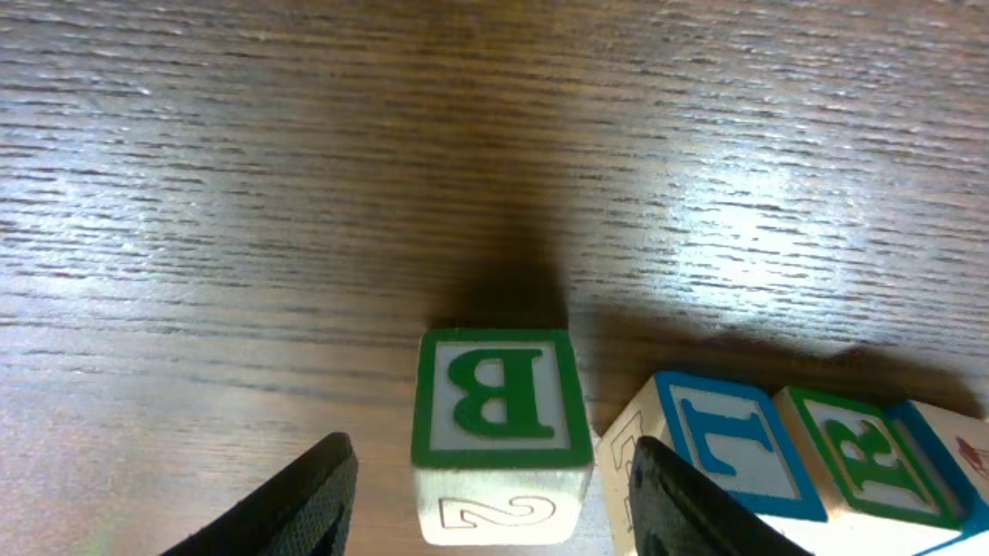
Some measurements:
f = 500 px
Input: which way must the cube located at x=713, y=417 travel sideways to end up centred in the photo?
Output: Left.
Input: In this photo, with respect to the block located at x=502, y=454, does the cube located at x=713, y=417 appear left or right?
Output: Right.
